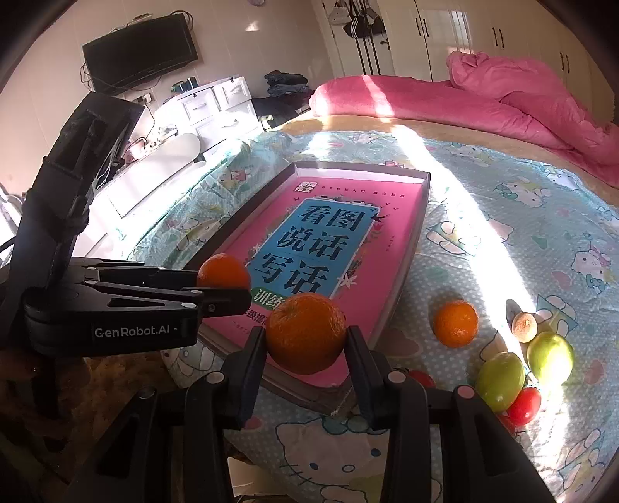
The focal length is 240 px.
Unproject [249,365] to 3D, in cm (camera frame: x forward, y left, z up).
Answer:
(8.6, 2.3, -3.7)

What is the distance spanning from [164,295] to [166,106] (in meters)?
1.493

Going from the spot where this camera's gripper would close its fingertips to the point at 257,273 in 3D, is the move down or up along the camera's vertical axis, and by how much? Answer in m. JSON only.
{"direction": "up", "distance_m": 0.034}

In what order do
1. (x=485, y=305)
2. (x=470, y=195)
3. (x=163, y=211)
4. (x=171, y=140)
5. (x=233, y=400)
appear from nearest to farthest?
(x=233, y=400)
(x=485, y=305)
(x=470, y=195)
(x=163, y=211)
(x=171, y=140)

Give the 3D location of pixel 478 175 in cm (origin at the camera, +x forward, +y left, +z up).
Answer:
(30.6, -29.7, 16.5)

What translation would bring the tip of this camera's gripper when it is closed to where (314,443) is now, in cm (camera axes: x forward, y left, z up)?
(1.4, -0.5, -9.2)

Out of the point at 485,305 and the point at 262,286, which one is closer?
the point at 485,305

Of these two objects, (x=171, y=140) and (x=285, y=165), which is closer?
(x=285, y=165)

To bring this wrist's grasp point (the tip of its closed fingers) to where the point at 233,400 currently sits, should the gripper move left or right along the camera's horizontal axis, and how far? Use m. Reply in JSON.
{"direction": "left", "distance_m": 0.026}

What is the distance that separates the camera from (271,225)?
31.3cm

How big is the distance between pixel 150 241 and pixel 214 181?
0.191 metres

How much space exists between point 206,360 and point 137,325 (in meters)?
0.162

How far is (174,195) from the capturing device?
522 millimetres

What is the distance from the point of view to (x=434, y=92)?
1.744 feet

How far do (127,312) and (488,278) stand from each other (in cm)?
27.7

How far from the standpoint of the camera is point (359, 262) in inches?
9.22

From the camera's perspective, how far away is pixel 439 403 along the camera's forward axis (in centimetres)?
6.2

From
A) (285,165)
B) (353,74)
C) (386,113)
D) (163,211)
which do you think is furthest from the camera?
(353,74)

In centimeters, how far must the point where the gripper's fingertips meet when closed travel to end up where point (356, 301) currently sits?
8.9

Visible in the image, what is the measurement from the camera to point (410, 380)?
2.81 inches

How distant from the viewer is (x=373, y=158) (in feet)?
1.309

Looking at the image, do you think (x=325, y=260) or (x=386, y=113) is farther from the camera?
(x=386, y=113)

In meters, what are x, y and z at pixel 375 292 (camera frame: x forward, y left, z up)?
(0.207, -0.062, -0.019)

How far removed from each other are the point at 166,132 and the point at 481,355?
5.150 ft

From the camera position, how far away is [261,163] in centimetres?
48.0

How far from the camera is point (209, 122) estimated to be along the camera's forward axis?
3.768 ft

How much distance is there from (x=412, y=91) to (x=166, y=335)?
0.895m
